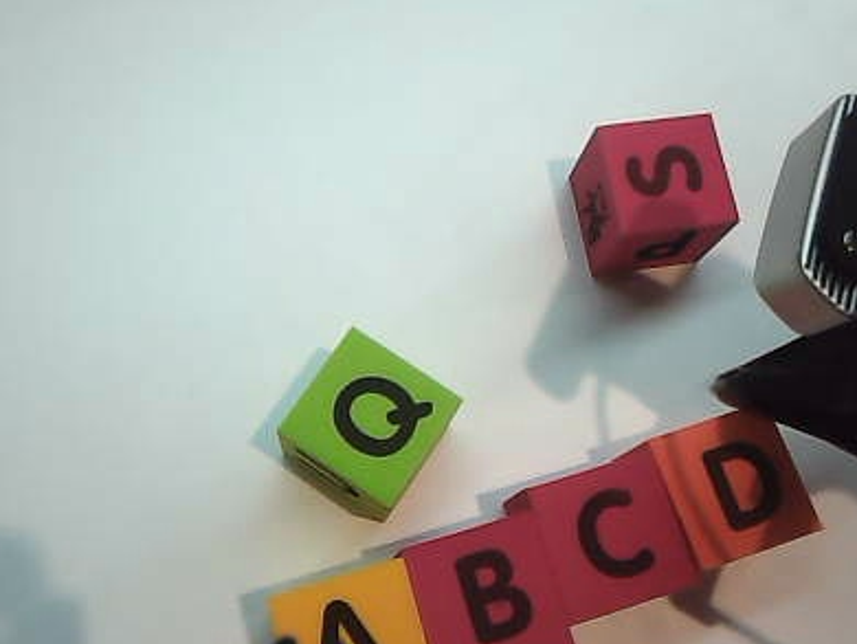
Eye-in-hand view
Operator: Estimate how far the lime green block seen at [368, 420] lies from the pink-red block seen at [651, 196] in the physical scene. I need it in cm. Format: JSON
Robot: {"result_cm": 14.8}
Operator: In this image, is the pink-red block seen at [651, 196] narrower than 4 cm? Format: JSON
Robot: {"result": false}
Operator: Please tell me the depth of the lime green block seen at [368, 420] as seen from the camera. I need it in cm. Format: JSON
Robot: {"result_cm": 37.1}
